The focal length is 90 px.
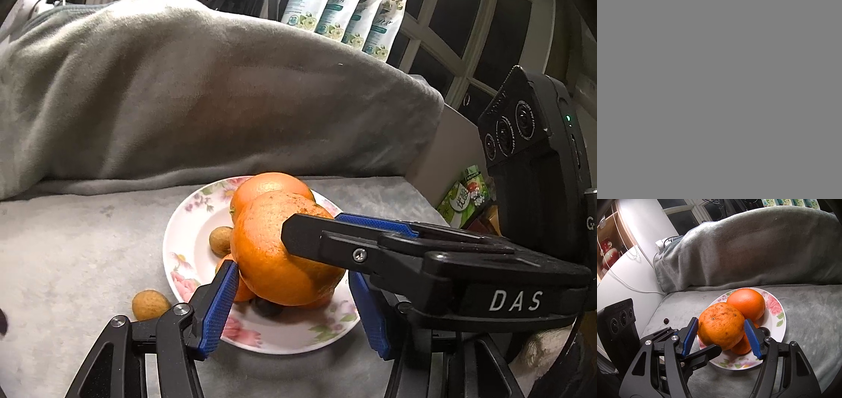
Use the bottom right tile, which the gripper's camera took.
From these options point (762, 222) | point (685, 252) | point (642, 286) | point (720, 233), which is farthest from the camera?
point (642, 286)

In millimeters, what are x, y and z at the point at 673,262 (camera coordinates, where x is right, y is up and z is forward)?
(-170, 122, 298)

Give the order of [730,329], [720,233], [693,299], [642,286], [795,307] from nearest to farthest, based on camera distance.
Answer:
[730,329] < [795,307] < [720,233] < [693,299] < [642,286]

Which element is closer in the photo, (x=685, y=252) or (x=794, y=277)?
(x=794, y=277)

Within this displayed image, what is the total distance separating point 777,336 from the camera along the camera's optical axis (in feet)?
0.392

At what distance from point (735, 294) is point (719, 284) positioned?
0.157 meters

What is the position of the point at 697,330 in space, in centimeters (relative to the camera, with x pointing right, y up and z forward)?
(-3.0, -4.5, 11.3)

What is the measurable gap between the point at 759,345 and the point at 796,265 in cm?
20.4

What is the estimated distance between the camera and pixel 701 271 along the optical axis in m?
0.313

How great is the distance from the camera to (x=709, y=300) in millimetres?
300

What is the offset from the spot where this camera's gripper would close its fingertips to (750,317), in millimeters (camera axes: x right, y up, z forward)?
(51, 0, 25)

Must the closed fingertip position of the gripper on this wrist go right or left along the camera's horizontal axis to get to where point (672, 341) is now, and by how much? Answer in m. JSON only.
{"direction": "left", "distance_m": 0.042}

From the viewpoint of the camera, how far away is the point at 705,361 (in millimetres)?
81

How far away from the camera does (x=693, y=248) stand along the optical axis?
0.242m

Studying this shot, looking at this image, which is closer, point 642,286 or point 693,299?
point 693,299

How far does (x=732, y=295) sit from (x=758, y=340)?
11.2 cm

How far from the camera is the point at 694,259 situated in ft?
0.895

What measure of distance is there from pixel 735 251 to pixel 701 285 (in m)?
0.218

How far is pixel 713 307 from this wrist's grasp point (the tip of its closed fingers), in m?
0.022

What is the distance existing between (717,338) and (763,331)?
77mm

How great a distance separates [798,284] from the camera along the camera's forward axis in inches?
7.18

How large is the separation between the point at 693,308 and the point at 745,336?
0.221m

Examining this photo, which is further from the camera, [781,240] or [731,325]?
[781,240]

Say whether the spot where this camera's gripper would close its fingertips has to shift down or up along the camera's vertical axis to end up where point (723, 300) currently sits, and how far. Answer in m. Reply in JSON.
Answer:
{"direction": "up", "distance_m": 0.024}

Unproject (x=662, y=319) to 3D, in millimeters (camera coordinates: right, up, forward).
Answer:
(-261, -106, 360)

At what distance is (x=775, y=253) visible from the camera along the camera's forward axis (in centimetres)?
16.6

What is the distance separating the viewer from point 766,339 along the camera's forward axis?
0.235ft
